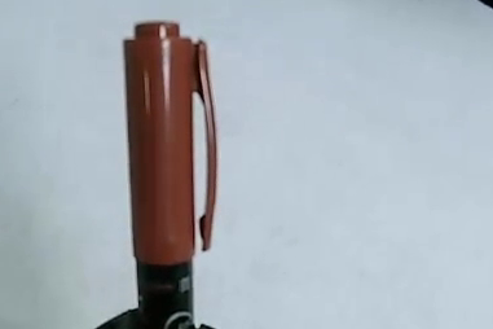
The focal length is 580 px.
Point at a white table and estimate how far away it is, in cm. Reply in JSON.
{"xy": [413, 194], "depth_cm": 27.4}
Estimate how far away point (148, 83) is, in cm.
10.4
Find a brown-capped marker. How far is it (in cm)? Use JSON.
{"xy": [164, 144], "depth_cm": 10.6}
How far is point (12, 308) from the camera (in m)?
0.21
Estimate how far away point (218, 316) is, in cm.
22.8
